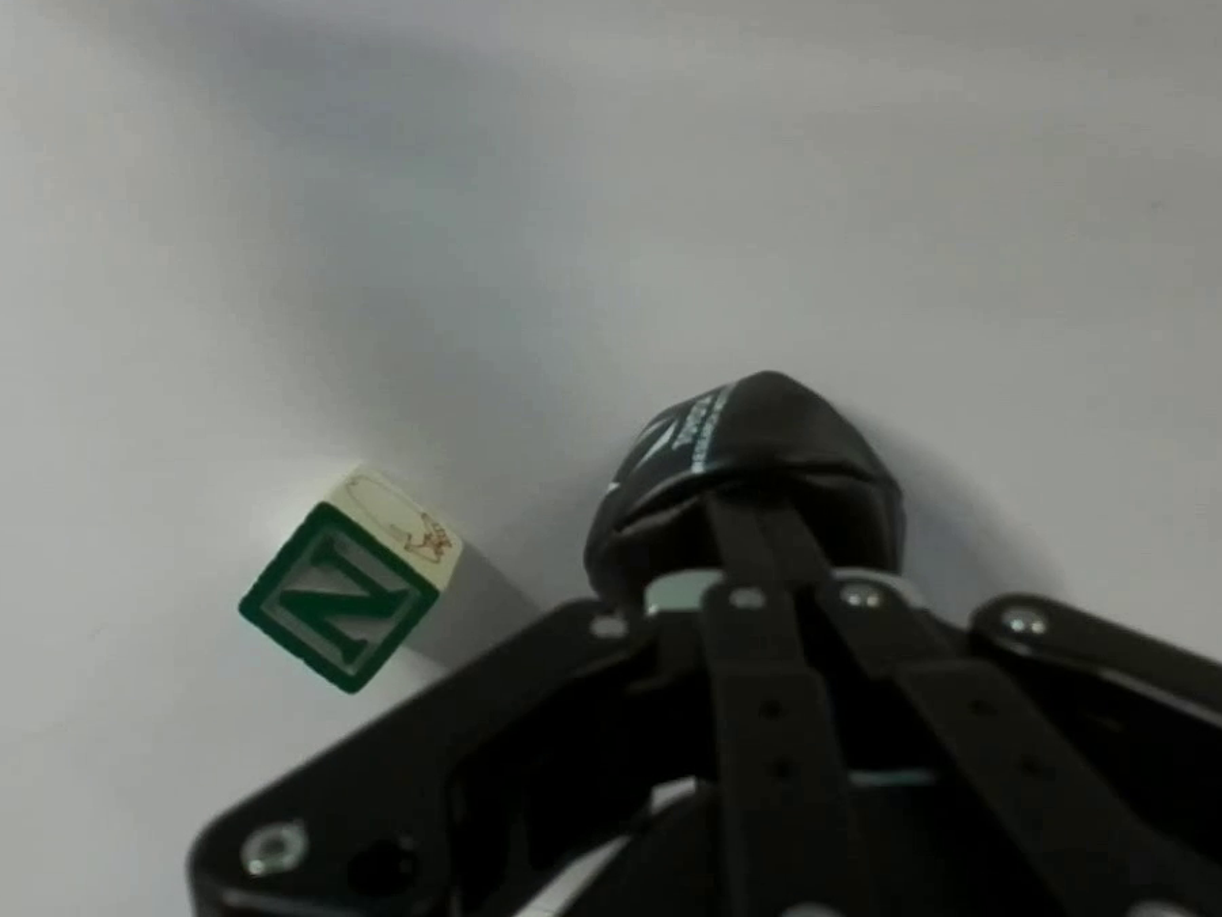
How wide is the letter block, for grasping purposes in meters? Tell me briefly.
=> It measures about 0.029 m.
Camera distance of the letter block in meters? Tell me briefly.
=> 0.189 m or so.
